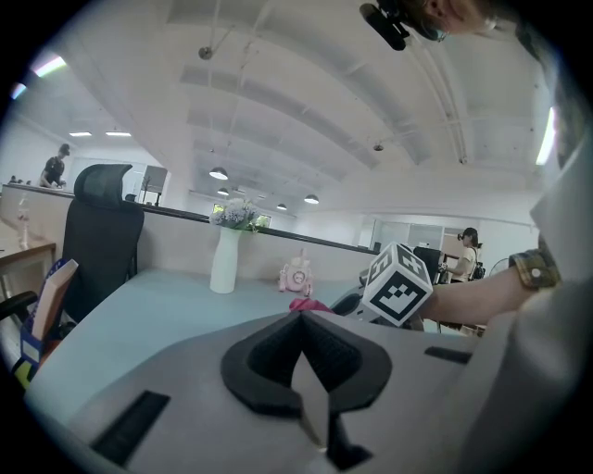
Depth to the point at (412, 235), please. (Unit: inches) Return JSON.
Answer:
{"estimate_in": 152.7}
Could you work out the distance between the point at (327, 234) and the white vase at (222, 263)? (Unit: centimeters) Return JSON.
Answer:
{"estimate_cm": 473.2}
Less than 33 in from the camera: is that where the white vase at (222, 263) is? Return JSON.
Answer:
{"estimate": true}
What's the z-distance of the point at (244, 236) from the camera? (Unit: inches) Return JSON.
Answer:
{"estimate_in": 24.1}
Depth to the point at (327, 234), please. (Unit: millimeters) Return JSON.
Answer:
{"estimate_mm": 4984}
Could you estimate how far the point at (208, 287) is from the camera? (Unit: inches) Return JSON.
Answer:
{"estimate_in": 17.7}
